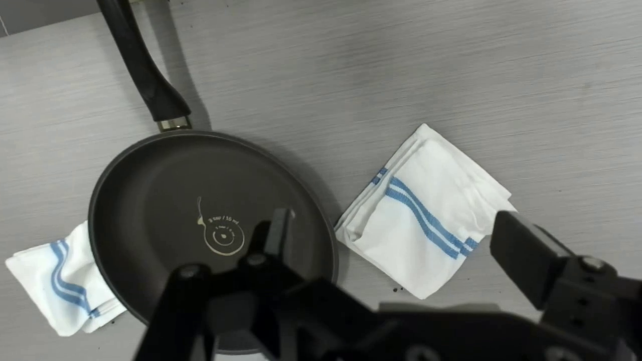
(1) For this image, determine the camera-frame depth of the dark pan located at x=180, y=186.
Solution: around 48.4 centimetres
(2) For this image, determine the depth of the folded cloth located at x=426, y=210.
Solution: around 43.4 centimetres
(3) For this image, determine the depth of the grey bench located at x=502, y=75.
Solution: around 39.0 centimetres
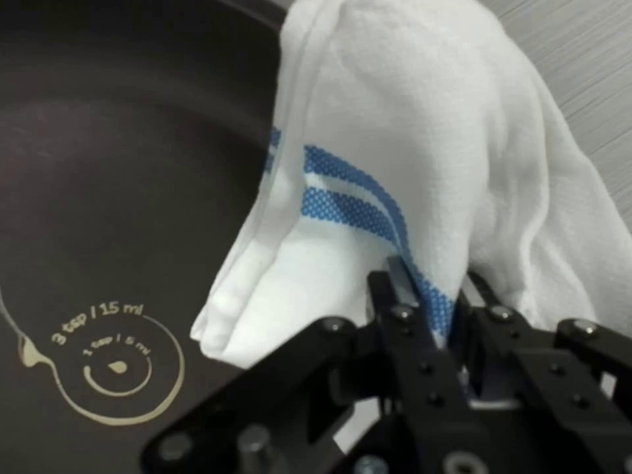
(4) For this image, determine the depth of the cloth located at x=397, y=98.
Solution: around 14.5 centimetres
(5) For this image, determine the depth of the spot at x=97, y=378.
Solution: around 22.6 centimetres
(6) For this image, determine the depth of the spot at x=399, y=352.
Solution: around 10.5 centimetres
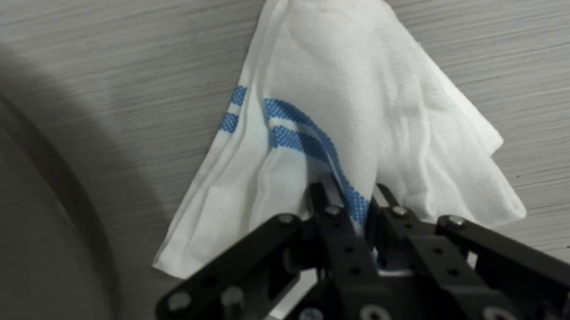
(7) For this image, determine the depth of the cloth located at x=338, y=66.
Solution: around 14.1 centimetres
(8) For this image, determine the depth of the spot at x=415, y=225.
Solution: around 12.1 centimetres
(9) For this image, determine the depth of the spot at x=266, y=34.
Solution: around 15.1 centimetres
